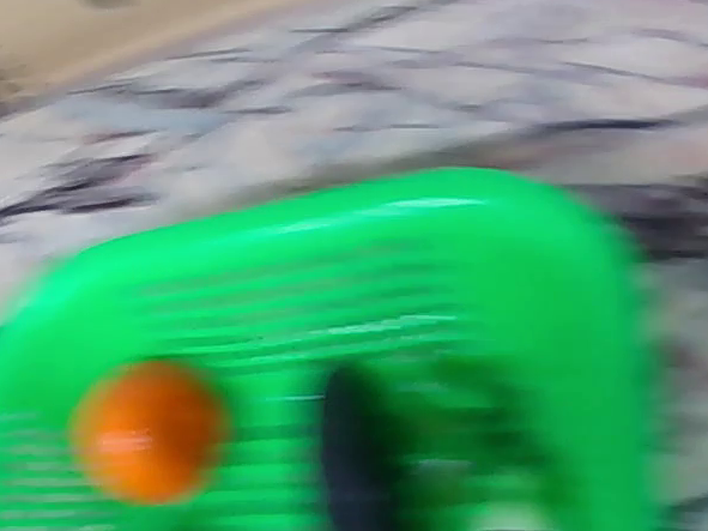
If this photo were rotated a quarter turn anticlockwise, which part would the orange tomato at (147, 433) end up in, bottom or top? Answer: bottom
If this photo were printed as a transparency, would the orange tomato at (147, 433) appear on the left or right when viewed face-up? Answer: left
